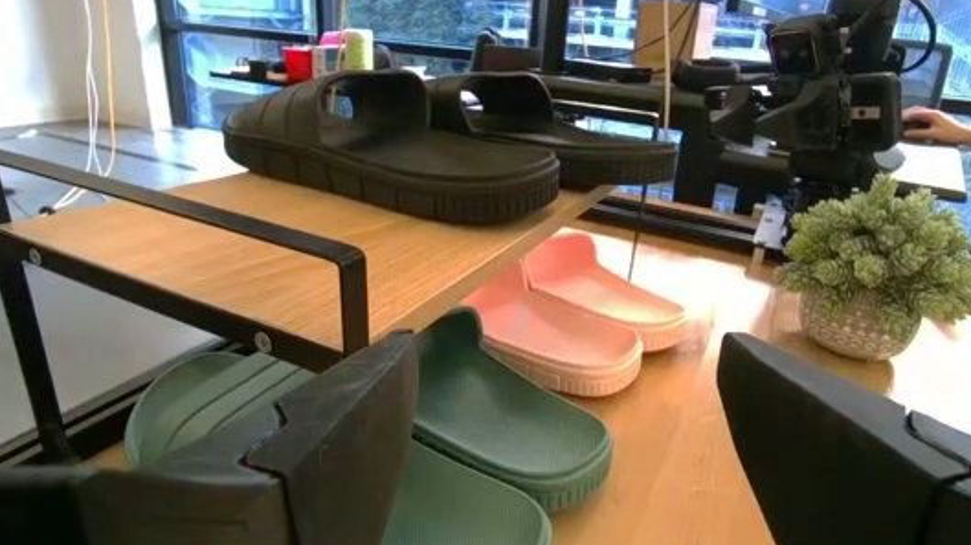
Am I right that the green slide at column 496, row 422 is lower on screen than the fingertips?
yes
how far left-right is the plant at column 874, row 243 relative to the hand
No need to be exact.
right: 0.26 m
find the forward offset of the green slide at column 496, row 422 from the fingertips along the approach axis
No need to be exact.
0.21 m
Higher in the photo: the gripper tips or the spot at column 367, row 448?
the gripper tips
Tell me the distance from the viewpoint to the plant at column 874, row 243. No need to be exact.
0.45 m
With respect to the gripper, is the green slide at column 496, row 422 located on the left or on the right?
left
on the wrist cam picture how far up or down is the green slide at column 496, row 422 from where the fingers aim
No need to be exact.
down: 0.16 m
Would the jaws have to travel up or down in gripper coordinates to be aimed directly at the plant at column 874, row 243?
down
